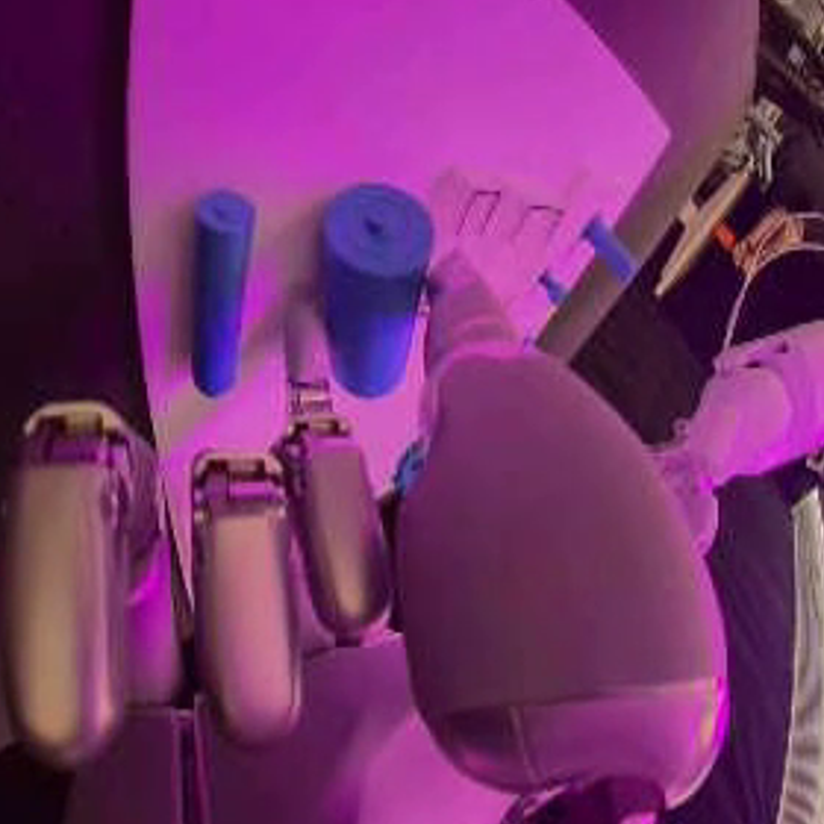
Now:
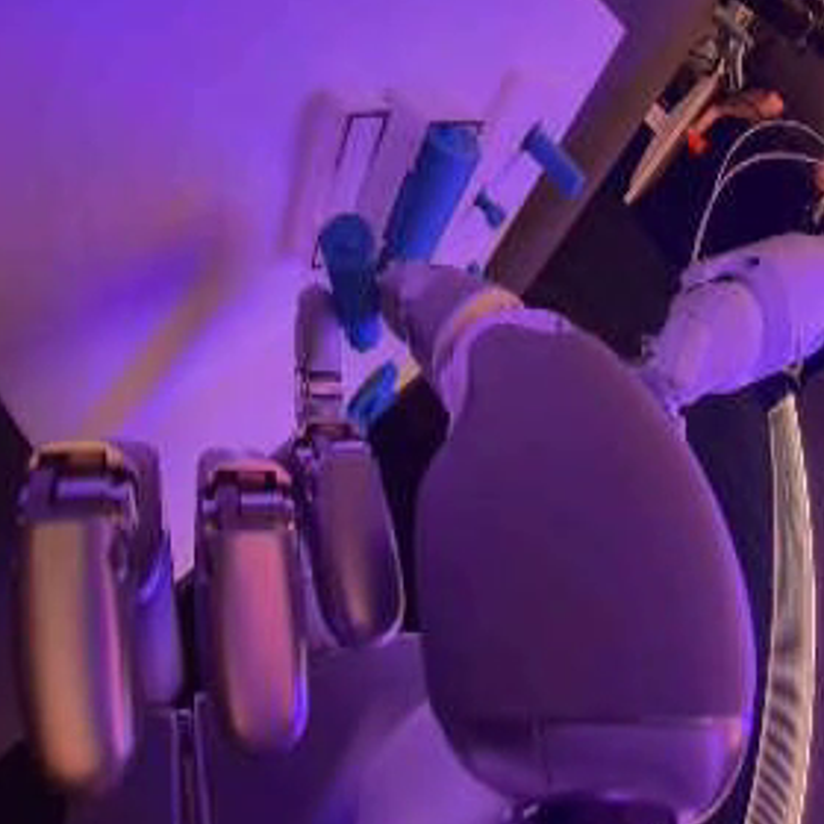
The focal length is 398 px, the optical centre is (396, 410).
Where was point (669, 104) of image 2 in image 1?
[702, 200]
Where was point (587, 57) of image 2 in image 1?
[640, 155]
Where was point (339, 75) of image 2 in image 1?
[462, 153]
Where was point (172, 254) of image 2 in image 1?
[312, 278]
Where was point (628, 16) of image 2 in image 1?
[672, 117]
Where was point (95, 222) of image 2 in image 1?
[265, 230]
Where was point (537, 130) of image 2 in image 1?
[596, 219]
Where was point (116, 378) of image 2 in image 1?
[236, 381]
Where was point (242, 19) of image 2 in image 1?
[408, 93]
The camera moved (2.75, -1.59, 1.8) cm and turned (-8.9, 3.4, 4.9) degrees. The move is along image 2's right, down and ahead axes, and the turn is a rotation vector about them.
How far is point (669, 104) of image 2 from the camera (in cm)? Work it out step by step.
Match in image 1: (702, 200)
Lens distortion: too large to triangulate
Depth ≈ 112.4 cm
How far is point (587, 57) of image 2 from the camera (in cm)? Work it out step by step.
Match in image 1: (640, 155)
Lens distortion: too large to triangulate
Depth ≈ 21.7 cm
